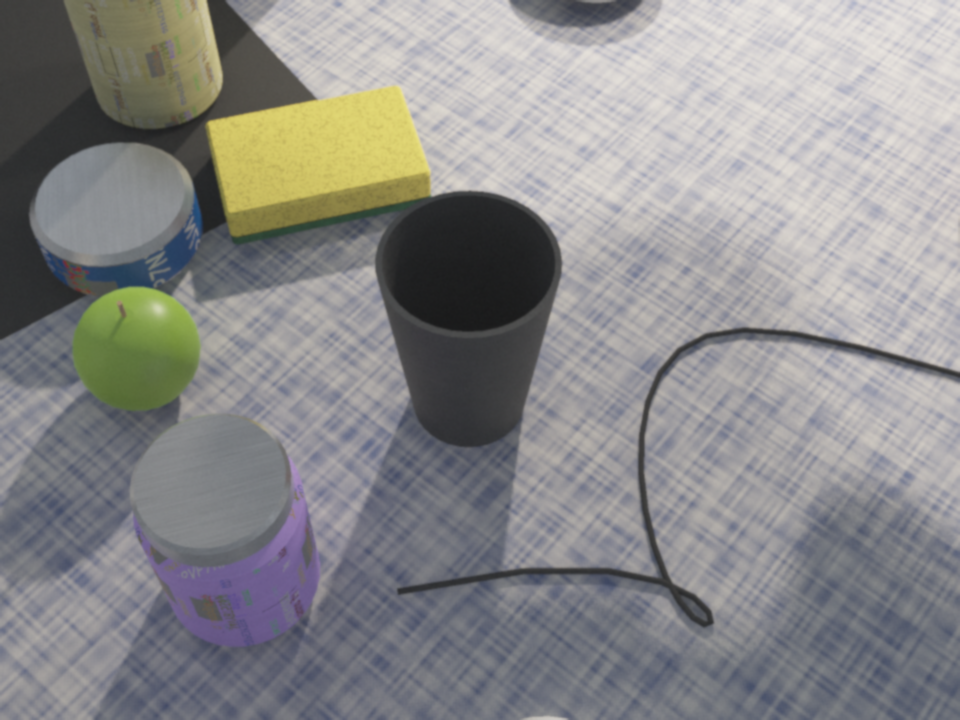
What distance separates the can @ column 117, row 218 from point column 331, row 137, in millimetres? Answer in JSON.
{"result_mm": 125}

Taking depth into account, what's the distance between the cup @ column 468, row 288 and the sponge @ column 318, row 164, in millimetres? Answer in JSON.
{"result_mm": 134}

Estimate the distance from the camera to point column 118, row 342. In millimetres, please. Answer in JSON.
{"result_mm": 584}

How far is the can @ column 117, row 218 from me, looking through this camera, in millimetres? Answer in JSON.
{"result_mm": 649}

What's the distance from my viewpoint to point column 490, row 147, in millimetres? Answer in JSON.
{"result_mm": 727}

